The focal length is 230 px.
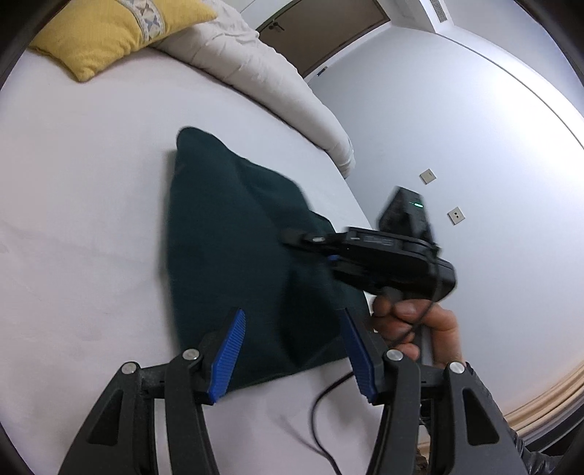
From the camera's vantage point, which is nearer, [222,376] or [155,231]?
[222,376]

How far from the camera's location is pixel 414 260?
20.2 cm

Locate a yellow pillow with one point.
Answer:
(106, 33)

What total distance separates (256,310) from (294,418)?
12.1cm

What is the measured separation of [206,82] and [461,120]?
1640mm

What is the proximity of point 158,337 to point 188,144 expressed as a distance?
0.719 ft

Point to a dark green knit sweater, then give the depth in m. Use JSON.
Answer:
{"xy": [233, 234], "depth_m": 0.219}

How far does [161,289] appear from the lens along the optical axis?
161mm

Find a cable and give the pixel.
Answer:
(316,402)

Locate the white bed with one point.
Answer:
[80,204]

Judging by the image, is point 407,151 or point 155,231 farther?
point 407,151

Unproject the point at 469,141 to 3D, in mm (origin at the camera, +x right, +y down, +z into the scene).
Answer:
(1205, -740, 1013)

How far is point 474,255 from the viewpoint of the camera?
3.252 ft

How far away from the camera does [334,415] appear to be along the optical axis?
218mm

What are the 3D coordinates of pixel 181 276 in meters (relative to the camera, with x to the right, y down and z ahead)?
(-0.093, 0.021, 0.172)

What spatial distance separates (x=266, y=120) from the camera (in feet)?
1.835

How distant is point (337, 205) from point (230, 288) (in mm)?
450

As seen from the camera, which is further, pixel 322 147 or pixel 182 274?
pixel 322 147

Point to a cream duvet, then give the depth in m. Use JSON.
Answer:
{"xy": [263, 73], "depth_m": 0.499}

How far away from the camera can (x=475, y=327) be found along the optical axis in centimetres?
92.2

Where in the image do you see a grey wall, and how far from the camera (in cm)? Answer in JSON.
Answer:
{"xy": [456, 128], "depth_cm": 107.8}

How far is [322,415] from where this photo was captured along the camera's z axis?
205 millimetres

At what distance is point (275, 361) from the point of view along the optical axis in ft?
0.624
